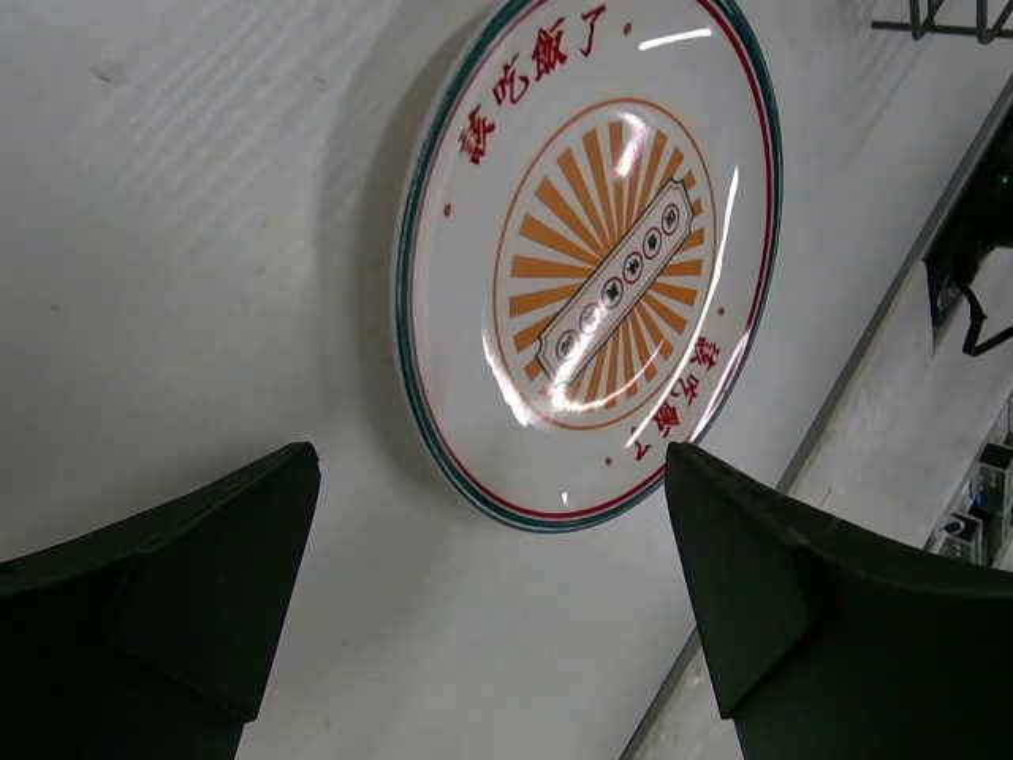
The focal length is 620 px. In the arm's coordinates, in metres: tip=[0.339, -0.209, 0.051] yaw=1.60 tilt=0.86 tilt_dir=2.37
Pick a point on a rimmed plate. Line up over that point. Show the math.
Rimmed plate: pixel (589, 236)
Going straight down, the gripper lands at: (435, 429)
Gap right in the picture ≈ 0.066 m
Gap up in the picture ≈ 0.045 m
Picture right, in the arm's axes = (cos(yaw), sin(yaw)) = (cos(1.60), sin(1.60)) = (-0.029, 1.000)
Picture up, in the arm's axes = (-sin(yaw), cos(yaw)) = (-1.000, -0.029)
Move = gap right × picture right + gap up × picture up = 0.066 × (-0.029, 1.000) + 0.045 × (-1.000, -0.029) = (-0.047, 0.065) m
New position = tip + move = (0.339, -0.209) + (-0.047, 0.065) = (0.292, -0.144) m
Length of the move = √((-0.047)² + 0.065²) = 0.080 m
Lined up before the move (within 0.02 m)? 0.080 ≥ 0.02, so no
